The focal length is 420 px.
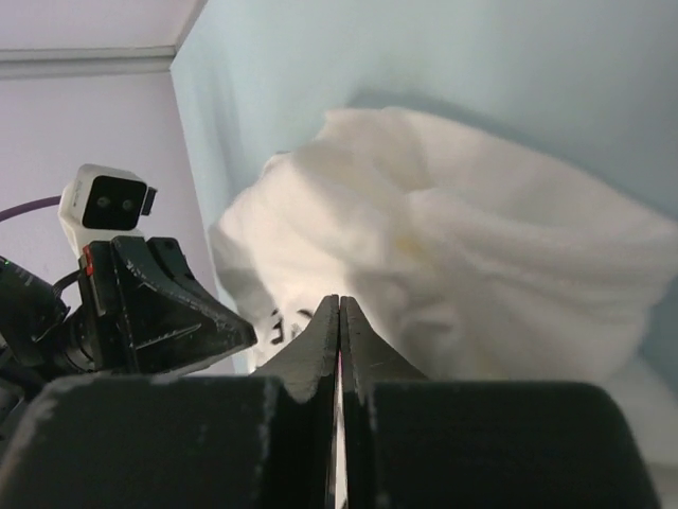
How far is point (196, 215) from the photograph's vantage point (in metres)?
0.677

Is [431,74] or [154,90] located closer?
[431,74]

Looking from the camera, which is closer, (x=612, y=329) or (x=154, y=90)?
(x=612, y=329)

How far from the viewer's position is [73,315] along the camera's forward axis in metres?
0.307

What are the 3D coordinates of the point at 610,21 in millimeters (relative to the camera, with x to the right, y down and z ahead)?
(58, -49, 87)

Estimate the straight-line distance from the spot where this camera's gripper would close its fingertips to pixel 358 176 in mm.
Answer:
46

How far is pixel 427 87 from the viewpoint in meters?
0.140

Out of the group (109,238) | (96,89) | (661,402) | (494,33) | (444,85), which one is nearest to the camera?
(661,402)

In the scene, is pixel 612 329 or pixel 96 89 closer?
pixel 612 329

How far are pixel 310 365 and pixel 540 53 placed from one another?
0.305ft

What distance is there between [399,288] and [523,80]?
0.078 meters

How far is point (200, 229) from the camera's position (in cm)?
68.0

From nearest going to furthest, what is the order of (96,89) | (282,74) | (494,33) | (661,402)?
(661,402), (494,33), (282,74), (96,89)

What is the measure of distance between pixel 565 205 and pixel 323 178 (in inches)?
3.21

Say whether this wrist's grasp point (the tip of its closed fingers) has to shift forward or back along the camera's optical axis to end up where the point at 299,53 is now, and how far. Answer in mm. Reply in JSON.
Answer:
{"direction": "forward", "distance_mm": 72}

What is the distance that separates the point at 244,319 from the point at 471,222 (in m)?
0.180

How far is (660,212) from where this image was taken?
8.6 cm

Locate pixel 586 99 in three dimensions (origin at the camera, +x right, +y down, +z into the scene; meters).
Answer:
(0.057, -0.035, 0.095)

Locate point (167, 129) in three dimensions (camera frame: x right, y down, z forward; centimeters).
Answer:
(-26.4, -18.9, 63.9)

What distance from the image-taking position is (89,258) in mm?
280

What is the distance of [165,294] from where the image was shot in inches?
10.68

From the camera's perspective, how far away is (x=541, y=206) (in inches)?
4.51

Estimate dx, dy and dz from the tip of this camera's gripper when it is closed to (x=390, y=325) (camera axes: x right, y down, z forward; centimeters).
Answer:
(2.1, 1.1, 0.8)

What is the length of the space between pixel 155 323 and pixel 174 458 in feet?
0.883

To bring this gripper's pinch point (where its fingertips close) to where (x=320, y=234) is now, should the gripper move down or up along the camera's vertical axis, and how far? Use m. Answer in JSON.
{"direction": "up", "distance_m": 0.024}

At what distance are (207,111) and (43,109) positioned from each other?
0.959 feet

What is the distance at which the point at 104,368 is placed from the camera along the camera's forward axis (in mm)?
266
